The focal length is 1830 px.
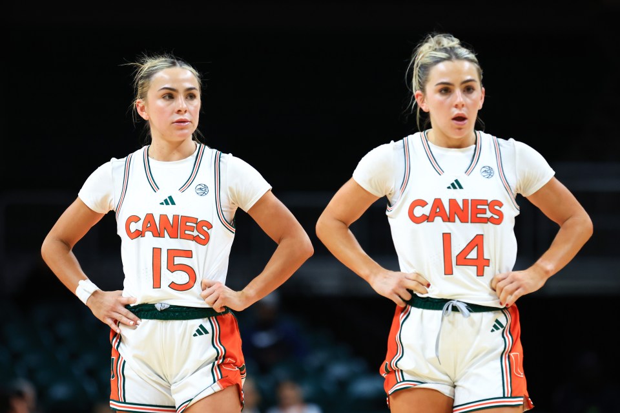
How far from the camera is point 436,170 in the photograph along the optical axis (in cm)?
790

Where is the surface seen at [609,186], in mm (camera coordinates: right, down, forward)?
(3480, -233, 21312)

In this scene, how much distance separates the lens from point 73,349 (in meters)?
18.3

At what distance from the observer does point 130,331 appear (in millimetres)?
7891

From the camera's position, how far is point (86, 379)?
1648cm

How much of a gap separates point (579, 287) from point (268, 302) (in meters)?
5.01

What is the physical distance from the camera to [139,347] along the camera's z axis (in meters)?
7.80

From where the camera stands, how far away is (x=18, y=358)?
1764 centimetres

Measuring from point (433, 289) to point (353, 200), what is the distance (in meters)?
0.63

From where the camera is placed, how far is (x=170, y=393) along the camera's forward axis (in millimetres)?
7785

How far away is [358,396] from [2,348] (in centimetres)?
360

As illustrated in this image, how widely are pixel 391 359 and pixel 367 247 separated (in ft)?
51.0

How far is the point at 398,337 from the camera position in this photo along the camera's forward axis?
7.89 m

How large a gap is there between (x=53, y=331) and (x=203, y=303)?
12.1 metres

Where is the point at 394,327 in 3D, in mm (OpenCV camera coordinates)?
(367, 526, 7992)

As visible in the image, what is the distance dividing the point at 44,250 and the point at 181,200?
82cm

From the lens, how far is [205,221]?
311 inches

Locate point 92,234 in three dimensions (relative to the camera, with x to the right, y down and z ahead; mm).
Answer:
(-2785, 363, 23422)
